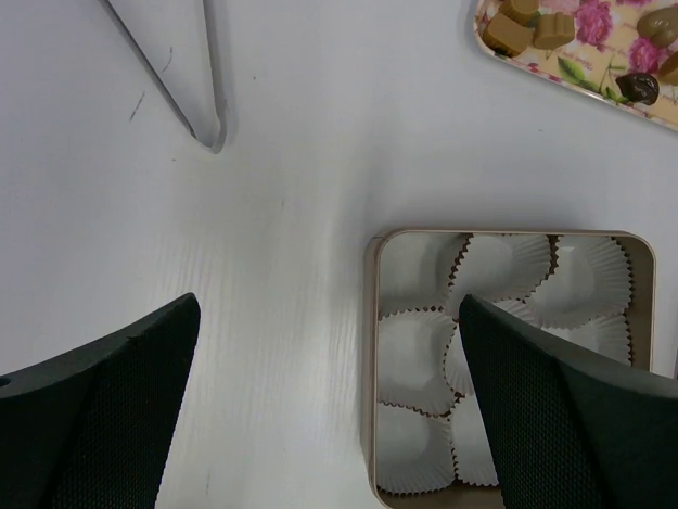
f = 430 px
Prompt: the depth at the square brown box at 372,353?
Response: approximately 282 millimetres

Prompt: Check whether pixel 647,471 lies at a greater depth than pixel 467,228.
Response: no

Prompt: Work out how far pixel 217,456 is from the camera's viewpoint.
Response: approximately 319 millimetres

